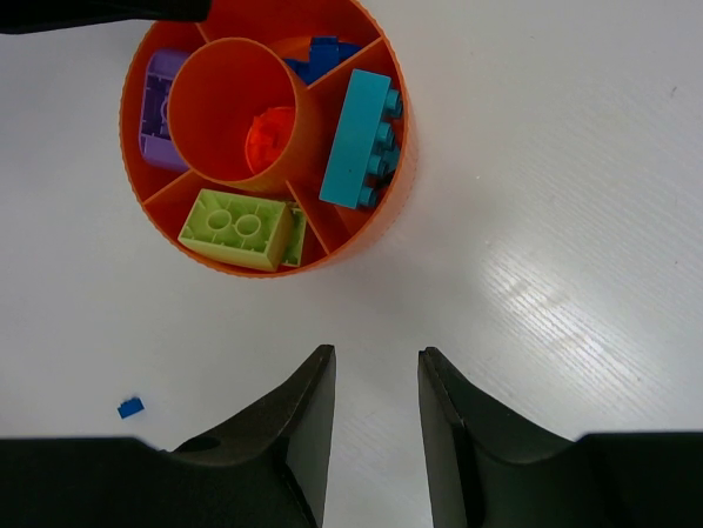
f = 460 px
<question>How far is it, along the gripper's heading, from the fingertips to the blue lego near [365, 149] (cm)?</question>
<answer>approx. 11.3 cm</answer>
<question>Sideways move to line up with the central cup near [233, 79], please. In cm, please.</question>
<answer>left: 7.0 cm</answer>
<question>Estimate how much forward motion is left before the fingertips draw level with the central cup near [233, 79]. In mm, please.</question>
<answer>approx. 145 mm</answer>
